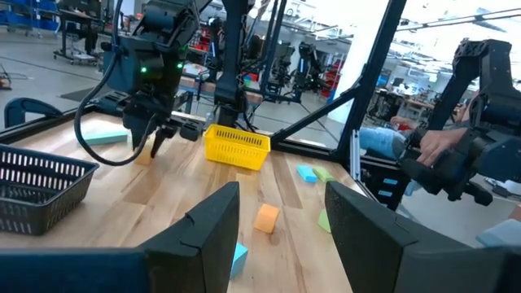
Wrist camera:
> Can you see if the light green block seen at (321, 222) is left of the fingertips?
No
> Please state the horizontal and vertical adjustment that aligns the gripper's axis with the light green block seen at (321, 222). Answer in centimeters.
9.2 to the right, 22.4 down
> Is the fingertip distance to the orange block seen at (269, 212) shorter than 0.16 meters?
No
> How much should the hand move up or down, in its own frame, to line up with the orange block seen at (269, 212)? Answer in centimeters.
17.4 down
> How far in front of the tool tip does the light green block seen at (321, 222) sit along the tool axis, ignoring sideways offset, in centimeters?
29.6
